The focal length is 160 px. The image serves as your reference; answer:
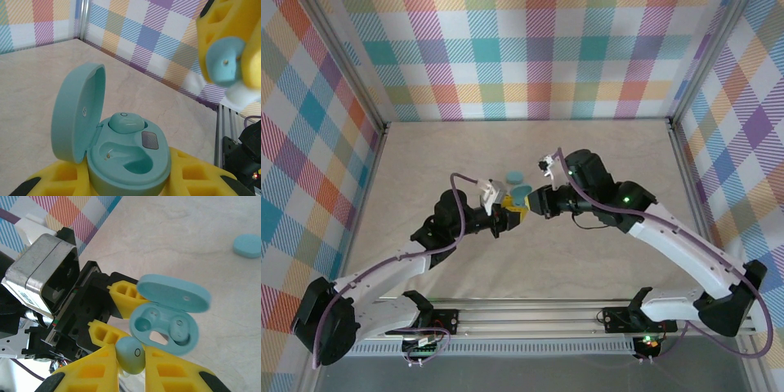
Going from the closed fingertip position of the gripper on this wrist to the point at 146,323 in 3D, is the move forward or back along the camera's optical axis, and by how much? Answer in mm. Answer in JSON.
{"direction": "forward", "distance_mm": 37}

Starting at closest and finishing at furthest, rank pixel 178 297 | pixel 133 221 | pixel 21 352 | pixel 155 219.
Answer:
pixel 178 297 < pixel 21 352 < pixel 155 219 < pixel 133 221

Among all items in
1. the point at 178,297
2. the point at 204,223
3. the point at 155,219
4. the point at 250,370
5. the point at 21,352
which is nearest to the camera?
the point at 178,297

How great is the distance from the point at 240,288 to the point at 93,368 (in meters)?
0.362

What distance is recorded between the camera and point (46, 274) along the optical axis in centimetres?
9.6

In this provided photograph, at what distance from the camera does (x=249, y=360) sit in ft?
0.934

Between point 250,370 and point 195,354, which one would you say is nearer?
point 250,370

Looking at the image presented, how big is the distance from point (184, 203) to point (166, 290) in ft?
1.571

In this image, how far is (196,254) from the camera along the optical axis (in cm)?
40.3

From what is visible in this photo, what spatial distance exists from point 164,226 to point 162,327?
438 millimetres

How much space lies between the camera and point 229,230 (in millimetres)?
383

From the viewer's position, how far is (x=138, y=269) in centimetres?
48.0

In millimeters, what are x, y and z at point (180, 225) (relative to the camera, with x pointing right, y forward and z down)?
(149, 460, -200)

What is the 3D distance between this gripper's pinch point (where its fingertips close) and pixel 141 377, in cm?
31.7

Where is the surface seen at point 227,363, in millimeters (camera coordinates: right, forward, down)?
(186, 298, 129)

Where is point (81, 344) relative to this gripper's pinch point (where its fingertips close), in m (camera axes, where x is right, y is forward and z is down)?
(-0.039, 0.035, 0.005)

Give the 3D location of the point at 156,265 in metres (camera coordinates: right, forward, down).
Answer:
(0.078, 0.452, -0.082)

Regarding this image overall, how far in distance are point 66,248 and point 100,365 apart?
0.076m

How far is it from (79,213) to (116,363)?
68.5 centimetres

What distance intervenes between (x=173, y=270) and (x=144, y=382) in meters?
0.279

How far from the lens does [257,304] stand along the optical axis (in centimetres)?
30.6

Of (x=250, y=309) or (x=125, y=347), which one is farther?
(x=250, y=309)

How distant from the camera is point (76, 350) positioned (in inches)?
6.18

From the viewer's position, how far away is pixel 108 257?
56.1 cm

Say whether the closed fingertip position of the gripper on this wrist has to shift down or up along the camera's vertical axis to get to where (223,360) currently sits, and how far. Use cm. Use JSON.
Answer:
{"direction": "down", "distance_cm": 9.1}

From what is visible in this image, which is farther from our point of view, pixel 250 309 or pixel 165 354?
pixel 250 309

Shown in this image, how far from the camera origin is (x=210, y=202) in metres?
0.435
